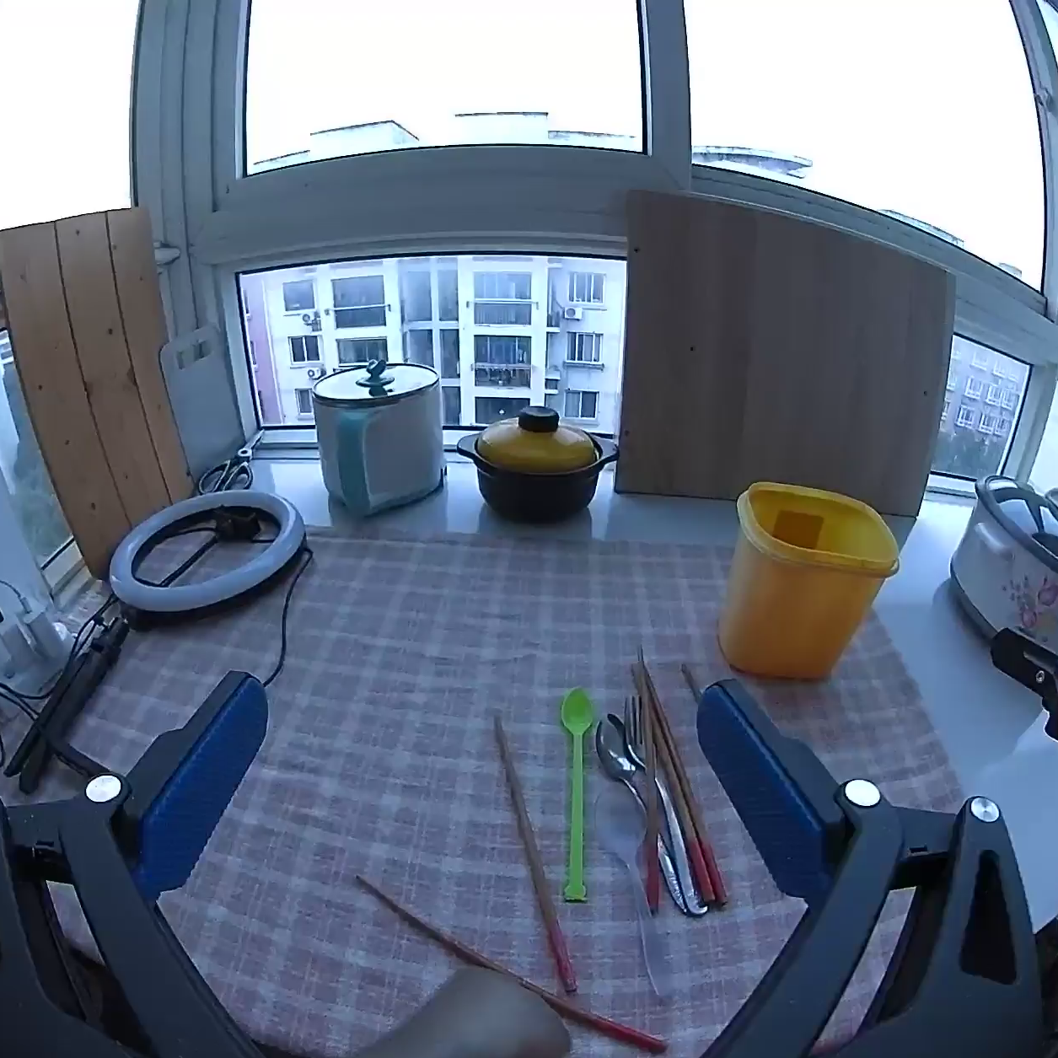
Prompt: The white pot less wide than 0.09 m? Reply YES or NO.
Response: NO

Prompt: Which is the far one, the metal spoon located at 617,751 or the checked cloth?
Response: the checked cloth

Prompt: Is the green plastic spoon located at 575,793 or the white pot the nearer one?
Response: the green plastic spoon

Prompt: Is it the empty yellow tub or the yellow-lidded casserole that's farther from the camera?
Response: the yellow-lidded casserole

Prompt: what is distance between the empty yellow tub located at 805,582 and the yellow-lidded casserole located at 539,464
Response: about 0.339 m

